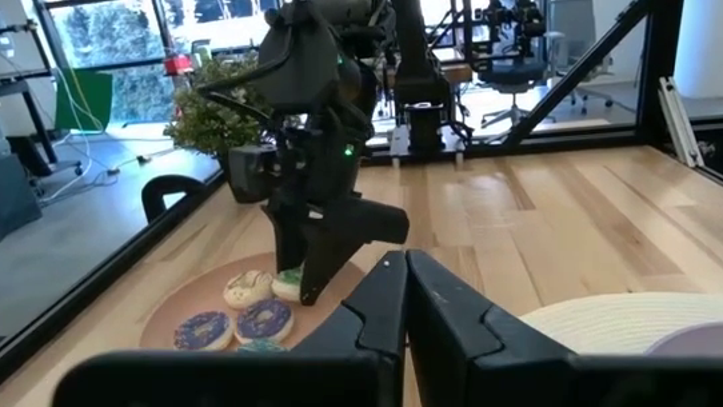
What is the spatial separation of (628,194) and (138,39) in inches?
171.29

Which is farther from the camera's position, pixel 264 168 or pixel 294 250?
pixel 294 250

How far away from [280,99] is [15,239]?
10.965 feet

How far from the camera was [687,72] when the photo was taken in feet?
11.118

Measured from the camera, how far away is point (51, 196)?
338.8cm

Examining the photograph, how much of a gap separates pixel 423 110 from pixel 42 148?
4.023m

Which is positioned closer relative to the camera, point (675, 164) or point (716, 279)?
point (716, 279)

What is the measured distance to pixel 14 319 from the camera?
6.298 ft

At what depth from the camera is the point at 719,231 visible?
0.444 meters

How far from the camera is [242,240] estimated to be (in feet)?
1.857

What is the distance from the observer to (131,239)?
571 millimetres

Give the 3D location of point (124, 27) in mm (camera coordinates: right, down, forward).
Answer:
(-2125, -1581, 3863)

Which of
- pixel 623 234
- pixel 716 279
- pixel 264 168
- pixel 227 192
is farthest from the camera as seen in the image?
pixel 227 192

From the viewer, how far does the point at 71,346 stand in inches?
15.69

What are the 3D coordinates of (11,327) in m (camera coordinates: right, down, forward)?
(-1.487, 0.527, 1.852)

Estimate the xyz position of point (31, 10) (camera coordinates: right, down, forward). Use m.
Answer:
(-2.825, -1.655, 3.686)

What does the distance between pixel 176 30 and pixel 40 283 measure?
255.3cm

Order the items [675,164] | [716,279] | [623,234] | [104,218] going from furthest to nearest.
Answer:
[104,218] → [675,164] → [623,234] → [716,279]

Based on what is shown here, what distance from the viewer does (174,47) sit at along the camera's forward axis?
153.27 inches

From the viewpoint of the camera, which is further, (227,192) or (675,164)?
(227,192)

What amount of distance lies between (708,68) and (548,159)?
3.577 m

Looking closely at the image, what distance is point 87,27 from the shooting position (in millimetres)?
3875

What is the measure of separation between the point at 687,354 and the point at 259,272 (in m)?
0.352
